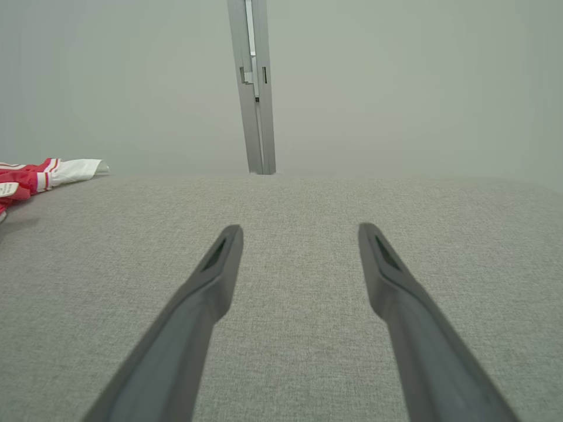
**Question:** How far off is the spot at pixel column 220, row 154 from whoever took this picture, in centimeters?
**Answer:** ~79.2 centimeters

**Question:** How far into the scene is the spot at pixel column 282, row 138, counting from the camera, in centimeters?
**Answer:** ~74.9 centimeters

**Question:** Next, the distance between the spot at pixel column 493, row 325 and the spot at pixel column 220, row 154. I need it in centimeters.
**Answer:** ~70.5 centimeters

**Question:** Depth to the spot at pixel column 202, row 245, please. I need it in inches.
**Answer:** ~12.0 inches

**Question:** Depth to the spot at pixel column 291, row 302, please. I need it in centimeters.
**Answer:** ~24.0 centimeters

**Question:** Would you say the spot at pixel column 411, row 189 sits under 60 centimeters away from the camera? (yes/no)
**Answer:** yes

